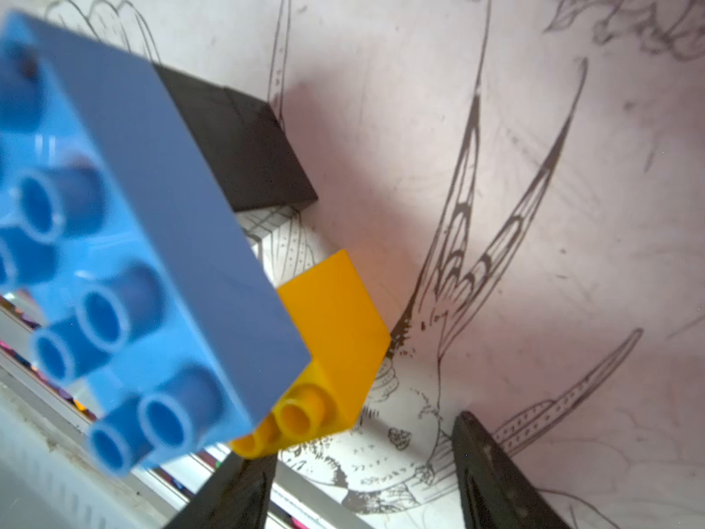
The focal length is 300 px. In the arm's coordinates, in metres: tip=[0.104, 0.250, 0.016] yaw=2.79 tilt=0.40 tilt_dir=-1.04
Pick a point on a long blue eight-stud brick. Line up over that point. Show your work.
Long blue eight-stud brick: pixel (75, 158)
Going straight down, the gripper lands at: (376, 407)
Error right in the picture ≈ -0.027 m
Error up in the picture ≈ 0.073 m
Picture right, in the arm's axes = (cos(yaw), sin(yaw)) = (cos(2.79), sin(2.79)) = (-0.939, 0.344)
Picture up, in the arm's axes = (-sin(yaw), cos(yaw)) = (-0.344, -0.939)
Move = error right * picture right + error up * picture up = -0.027 * (-0.939, 0.344) + 0.073 * (-0.344, -0.939) = (0.000, -0.078) m
Target = tip + move = (0.104, 0.250) + (0.000, -0.078) = (0.104, 0.172) m
Length of the move = sqrt(0.000^2 + (-0.078)^2) = 0.078 m
Lined up already (within 0.02 m)? 0.078 >= 0.02, so no
